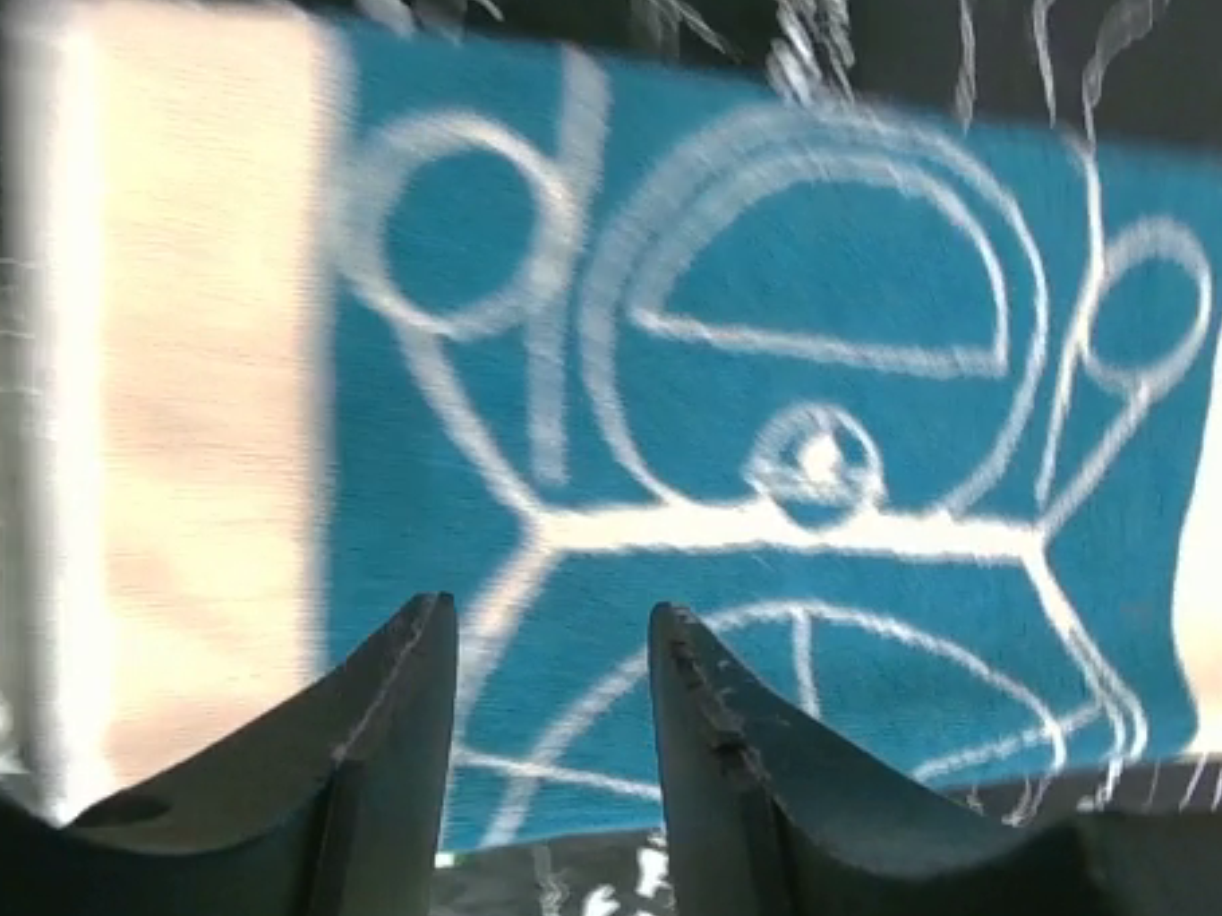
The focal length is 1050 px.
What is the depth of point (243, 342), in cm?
22.2
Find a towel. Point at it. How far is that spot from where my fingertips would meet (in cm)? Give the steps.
Where the fingertips would meet: pixel (551, 629), depth ≈ 14.9 cm
Towel: pixel (565, 337), depth ≈ 23.5 cm
Ahead = object depth - fingertip depth = 23.5 - 14.9 = 8.6 cm
Right of the fingertips ≈ 0.2 cm
Down from the fingertips ≈ -5.4 cm
Straight-line distance = sqrt(ahead^2 + right^2 + down^2) = sqrt(8.6^2 + 0.2^2 + (-5.4)^2) = 10.2 cm
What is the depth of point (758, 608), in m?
0.263
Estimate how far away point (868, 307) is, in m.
0.257
